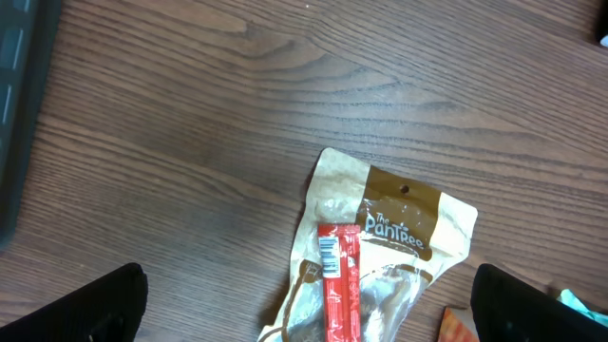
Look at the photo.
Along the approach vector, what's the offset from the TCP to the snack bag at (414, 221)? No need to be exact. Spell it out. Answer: One hundred forty-two millimetres
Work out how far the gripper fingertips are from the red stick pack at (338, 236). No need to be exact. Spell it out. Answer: One hundred fifty-two millimetres
